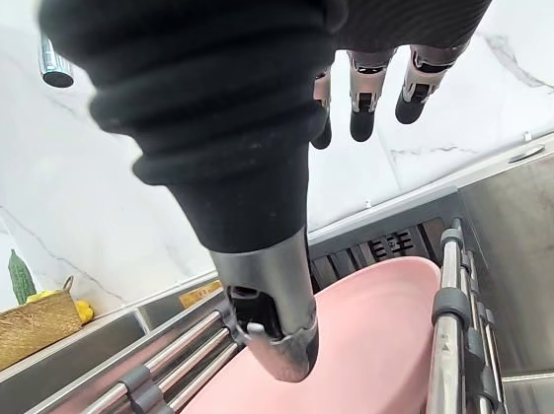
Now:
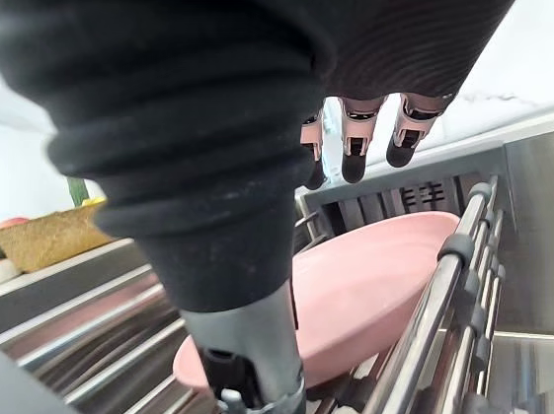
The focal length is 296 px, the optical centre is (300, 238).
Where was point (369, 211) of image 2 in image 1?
[341, 267]
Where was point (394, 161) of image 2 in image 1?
moved
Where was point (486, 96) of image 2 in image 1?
[430, 149]
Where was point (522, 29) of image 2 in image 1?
[449, 91]
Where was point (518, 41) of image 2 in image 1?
[448, 101]
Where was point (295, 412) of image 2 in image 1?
on the gripper
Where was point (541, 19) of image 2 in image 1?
[463, 81]
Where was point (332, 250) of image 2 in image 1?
hidden
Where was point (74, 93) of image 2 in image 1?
on the gripper
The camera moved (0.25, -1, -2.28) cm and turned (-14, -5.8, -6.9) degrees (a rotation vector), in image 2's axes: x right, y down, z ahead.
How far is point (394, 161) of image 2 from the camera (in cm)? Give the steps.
Same point in image 1: it moved, so can't triangulate
Depth ~ 17.4 cm
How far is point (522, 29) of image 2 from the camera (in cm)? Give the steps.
Same point in image 1: (449, 91)
Lens distortion: too large to triangulate
Depth ~ 31.3 cm
